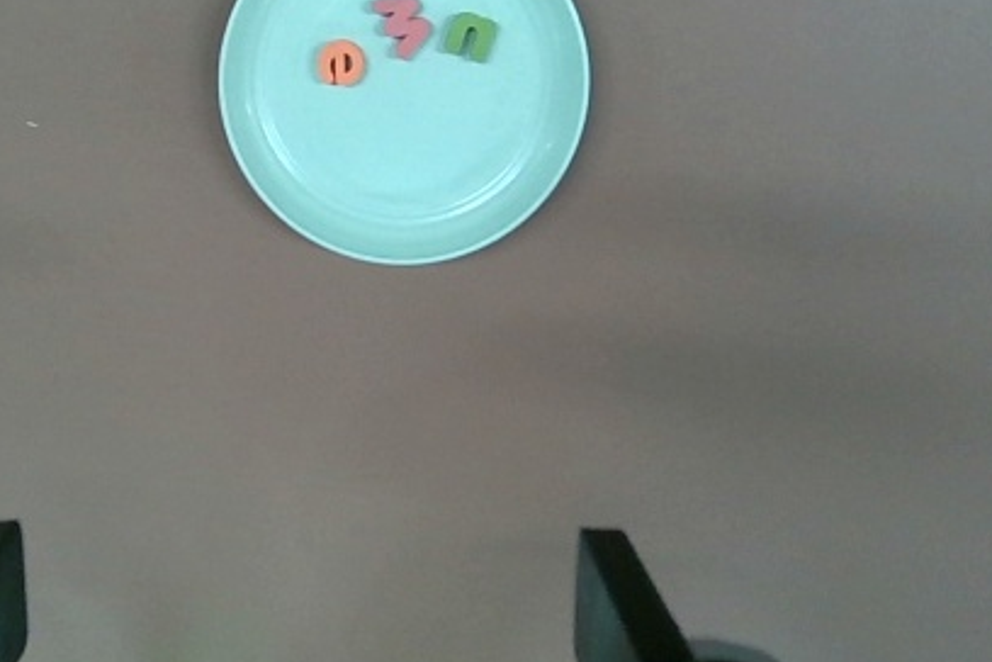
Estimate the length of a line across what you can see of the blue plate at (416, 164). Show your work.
Actual size ≈ 19.6 cm
Edge pixels: (220, 80), (587, 80)
Size in pixels = 587 - 220 = 367 px
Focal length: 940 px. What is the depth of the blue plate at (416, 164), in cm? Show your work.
Depth = focal length × actual size / size in pixels = 940 × 19.6 / 367 = 50.2 cm
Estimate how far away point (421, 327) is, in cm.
56.7
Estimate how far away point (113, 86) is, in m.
0.537
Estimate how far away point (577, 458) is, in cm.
58.4
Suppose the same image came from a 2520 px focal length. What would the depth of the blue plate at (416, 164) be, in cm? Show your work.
Depth = focal length × actual size / size in pixels = 2520 × 19.6 / 367 = 134.6 cm
